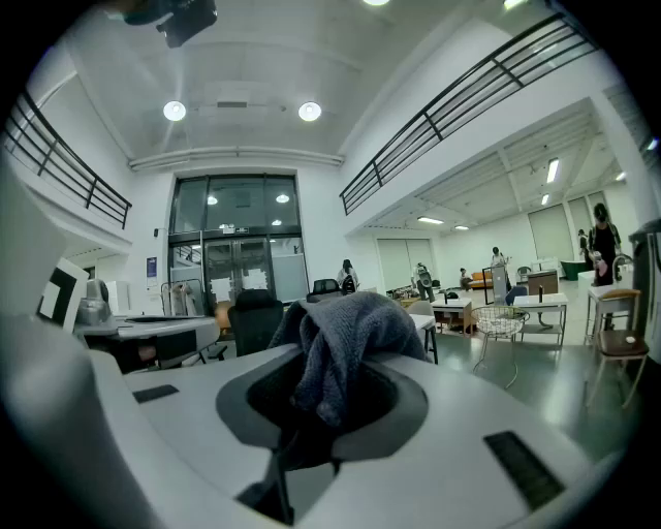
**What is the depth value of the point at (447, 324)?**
2.15 metres, roughly.

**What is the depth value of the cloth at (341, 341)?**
0.08 metres, roughly.

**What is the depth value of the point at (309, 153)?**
3.85 metres, roughly.

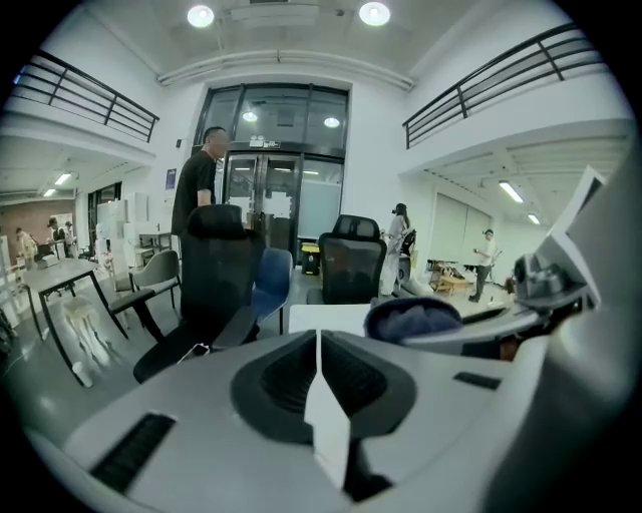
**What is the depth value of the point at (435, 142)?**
1.71 metres, roughly.

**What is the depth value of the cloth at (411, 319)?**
0.10 metres, roughly.

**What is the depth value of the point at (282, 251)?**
1.27 metres, roughly.

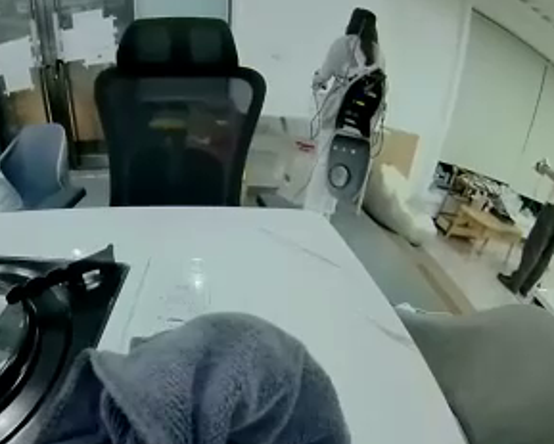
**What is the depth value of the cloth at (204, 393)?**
0.07 metres, roughly.

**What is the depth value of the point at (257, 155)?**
2.69 metres, roughly.

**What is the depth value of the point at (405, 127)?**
3.17 metres, roughly.

